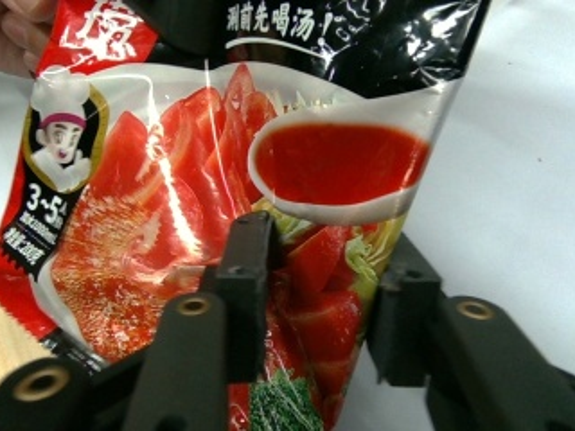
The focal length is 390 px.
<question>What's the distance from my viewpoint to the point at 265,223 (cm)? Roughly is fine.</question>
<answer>9 cm</answer>
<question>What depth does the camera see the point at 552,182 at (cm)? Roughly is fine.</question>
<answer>16 cm</answer>
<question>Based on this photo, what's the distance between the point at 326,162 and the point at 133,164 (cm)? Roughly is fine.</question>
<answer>7 cm</answer>
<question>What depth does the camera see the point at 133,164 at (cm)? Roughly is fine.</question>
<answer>12 cm</answer>
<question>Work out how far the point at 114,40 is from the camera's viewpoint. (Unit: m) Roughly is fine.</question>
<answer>0.13 m</answer>
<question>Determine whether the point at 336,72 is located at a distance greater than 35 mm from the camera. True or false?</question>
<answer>True</answer>
